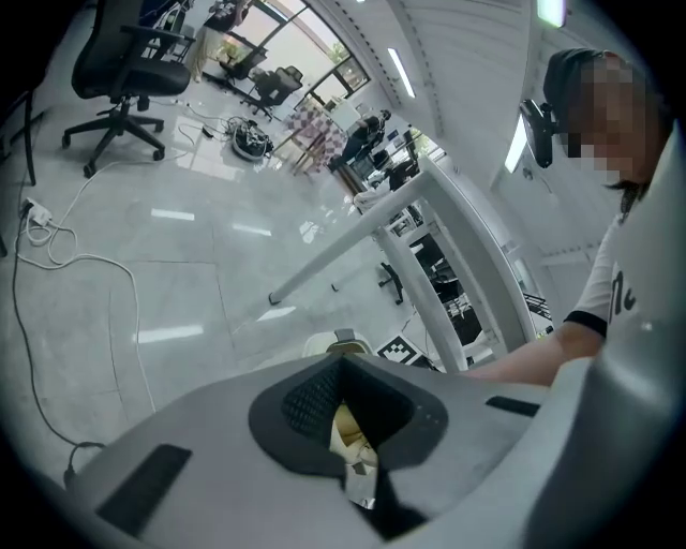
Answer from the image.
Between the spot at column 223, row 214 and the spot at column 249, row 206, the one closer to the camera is the spot at column 223, row 214.
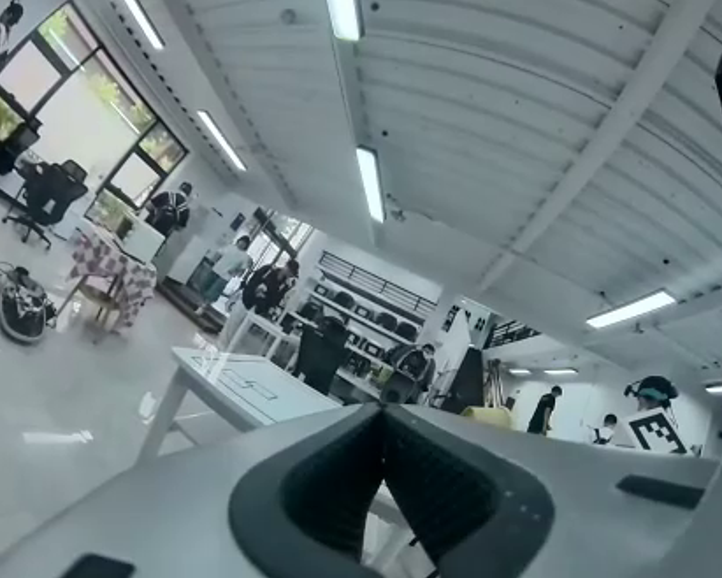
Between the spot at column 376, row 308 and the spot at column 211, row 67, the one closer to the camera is the spot at column 211, row 67.
